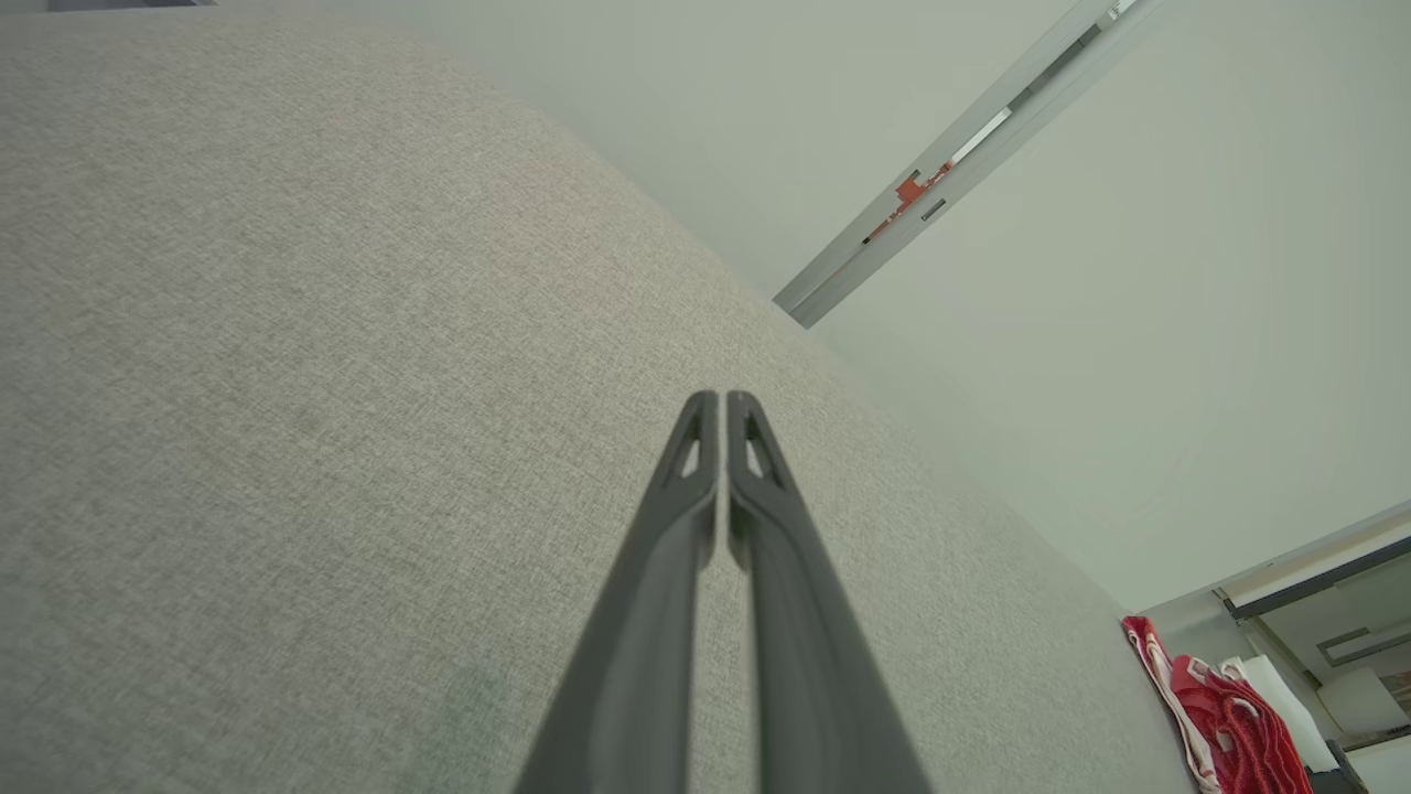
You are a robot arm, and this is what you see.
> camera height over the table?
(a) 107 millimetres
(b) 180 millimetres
b
